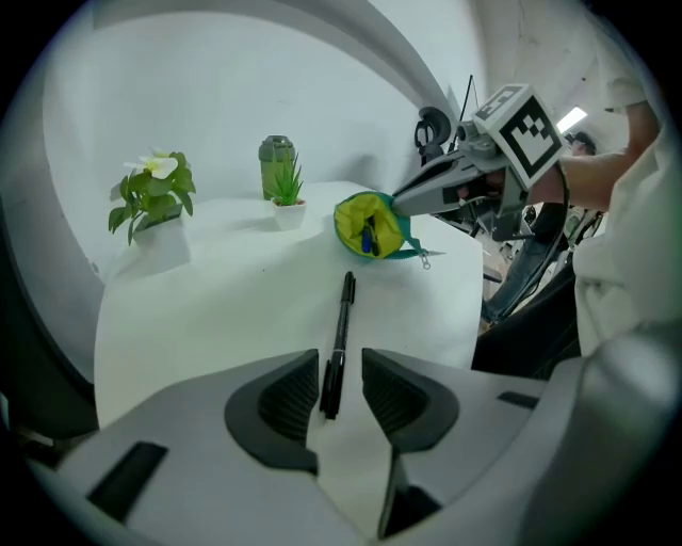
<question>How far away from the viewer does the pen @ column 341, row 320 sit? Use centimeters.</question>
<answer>14.2 cm</answer>
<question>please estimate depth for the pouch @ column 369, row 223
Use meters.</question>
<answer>0.198 m</answer>
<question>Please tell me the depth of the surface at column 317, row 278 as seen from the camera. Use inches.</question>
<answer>7.5 in</answer>
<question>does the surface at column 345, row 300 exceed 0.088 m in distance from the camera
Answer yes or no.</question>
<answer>yes</answer>
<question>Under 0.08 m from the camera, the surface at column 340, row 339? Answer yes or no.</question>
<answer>no</answer>
